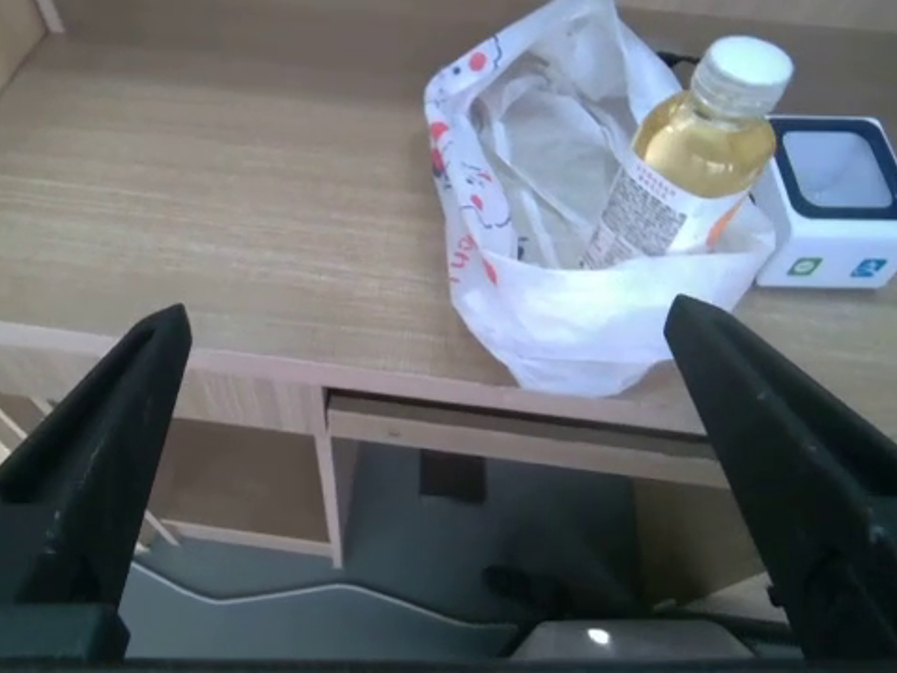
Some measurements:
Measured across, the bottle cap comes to 3.7 cm.
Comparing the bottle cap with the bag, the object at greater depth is the bag.
